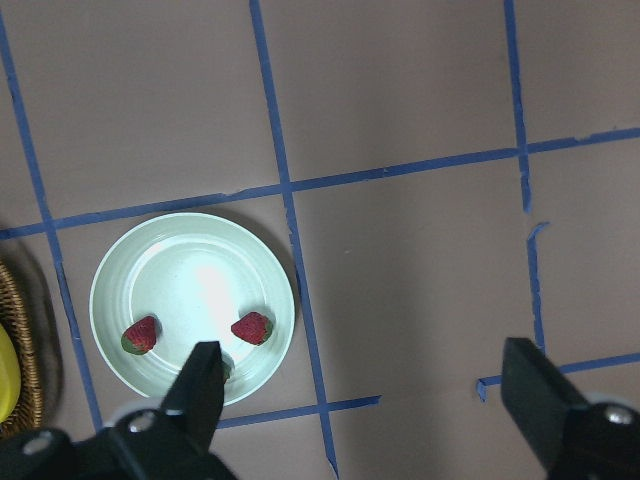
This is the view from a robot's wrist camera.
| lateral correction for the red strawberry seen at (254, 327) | left |
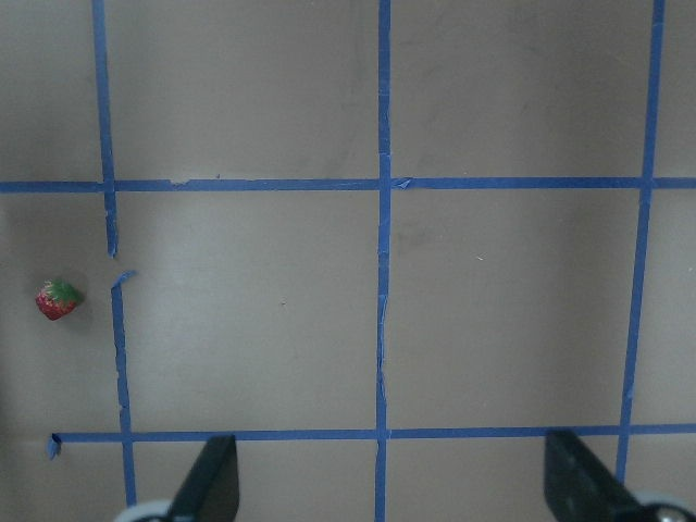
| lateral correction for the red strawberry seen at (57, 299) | left |
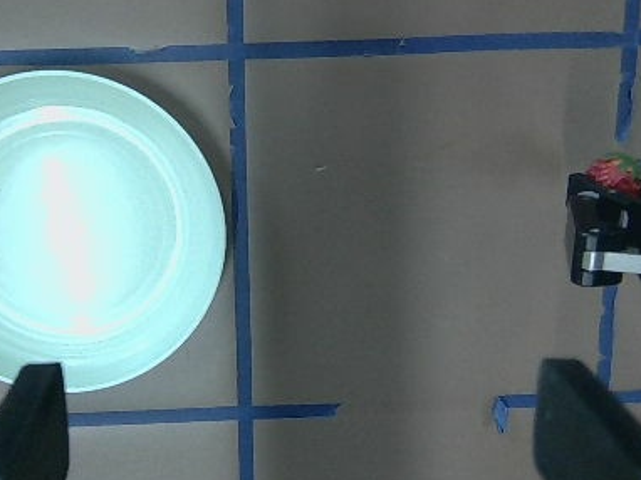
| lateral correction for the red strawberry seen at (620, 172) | right |
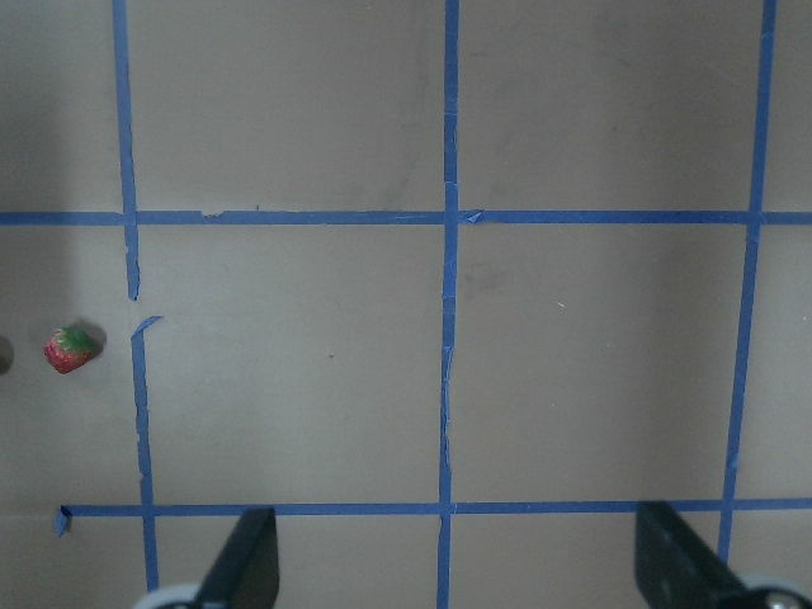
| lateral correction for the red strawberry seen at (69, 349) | left |
